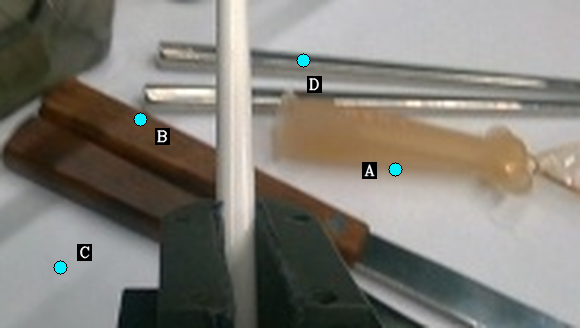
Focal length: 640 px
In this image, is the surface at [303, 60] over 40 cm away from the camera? Nope.
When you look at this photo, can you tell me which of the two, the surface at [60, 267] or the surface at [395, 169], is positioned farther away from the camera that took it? The surface at [395, 169].
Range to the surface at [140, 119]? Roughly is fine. About 18 cm.
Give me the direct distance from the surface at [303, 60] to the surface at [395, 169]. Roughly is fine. About 5 cm.
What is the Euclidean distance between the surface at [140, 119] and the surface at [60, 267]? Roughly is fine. About 5 cm.
